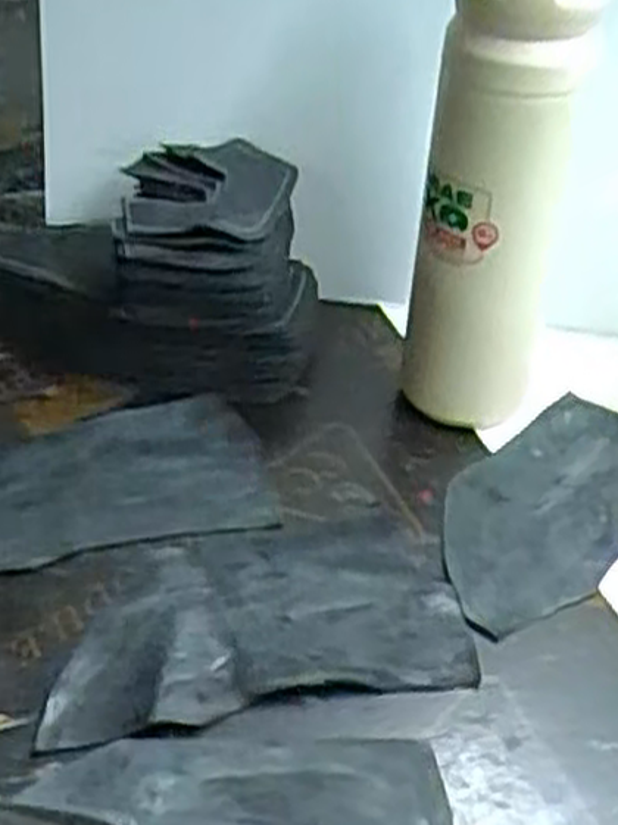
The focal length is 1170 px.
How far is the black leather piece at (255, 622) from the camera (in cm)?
48.1
